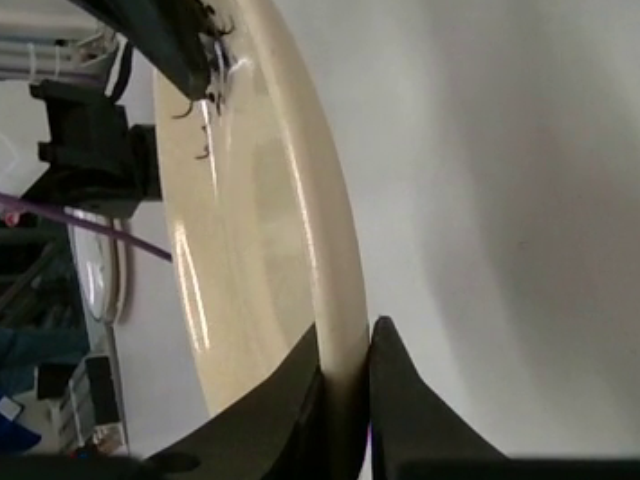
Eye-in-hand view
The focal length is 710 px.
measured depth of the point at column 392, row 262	0.399 m
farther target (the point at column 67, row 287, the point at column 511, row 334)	the point at column 67, row 287
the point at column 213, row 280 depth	0.219 m
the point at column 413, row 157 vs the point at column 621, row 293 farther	the point at column 413, row 157
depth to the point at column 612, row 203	0.269 m
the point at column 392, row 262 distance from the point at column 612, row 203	0.152 m
